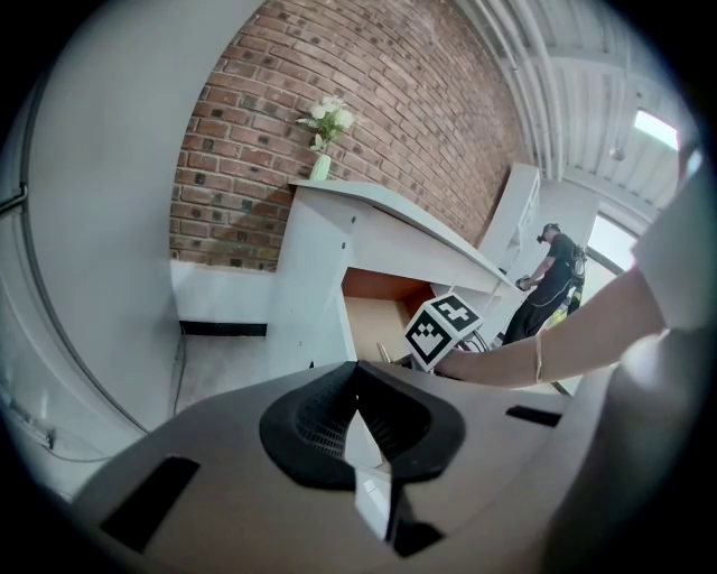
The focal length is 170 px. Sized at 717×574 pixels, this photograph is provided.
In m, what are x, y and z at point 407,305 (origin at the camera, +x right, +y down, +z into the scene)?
(0.145, 0.064, 0.467)

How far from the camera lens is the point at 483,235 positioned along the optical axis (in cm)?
147.2

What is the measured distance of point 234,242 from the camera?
55.8 centimetres

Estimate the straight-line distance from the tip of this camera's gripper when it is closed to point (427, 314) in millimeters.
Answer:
124

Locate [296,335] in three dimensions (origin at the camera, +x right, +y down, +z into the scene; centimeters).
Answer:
(-12.2, 10.7, 32.4)

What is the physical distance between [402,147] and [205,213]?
2.852ft

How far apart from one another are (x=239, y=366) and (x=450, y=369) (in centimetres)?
81.4

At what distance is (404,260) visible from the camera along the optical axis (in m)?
0.250

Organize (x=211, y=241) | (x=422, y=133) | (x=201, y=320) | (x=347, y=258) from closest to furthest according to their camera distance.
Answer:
(x=347, y=258)
(x=211, y=241)
(x=201, y=320)
(x=422, y=133)

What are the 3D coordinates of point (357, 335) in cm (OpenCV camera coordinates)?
(0.3, 10.7, 33.4)

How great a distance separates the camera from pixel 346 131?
523 millimetres

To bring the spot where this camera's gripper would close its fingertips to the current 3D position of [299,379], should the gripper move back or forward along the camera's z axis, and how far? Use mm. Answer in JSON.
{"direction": "back", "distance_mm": 27}

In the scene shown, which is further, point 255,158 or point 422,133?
point 422,133

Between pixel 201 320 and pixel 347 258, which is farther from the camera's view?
pixel 201 320

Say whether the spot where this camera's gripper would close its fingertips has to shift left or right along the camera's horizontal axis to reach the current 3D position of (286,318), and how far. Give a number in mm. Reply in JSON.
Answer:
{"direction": "left", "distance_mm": 190}

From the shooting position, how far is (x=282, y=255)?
0.549 m

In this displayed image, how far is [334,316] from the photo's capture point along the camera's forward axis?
8.60 inches

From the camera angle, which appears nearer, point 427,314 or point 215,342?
point 427,314

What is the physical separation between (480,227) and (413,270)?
63.21 inches

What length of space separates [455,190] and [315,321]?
4.018 ft

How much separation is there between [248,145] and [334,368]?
2.266ft

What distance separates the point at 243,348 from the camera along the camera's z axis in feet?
2.228

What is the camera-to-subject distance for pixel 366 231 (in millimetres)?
190

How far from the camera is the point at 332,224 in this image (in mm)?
228

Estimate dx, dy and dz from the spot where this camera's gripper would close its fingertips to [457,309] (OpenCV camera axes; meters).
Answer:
(0.125, -0.018, 0.091)

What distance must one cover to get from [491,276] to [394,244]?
1.790ft

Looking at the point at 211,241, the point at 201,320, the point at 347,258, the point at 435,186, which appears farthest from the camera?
the point at 435,186
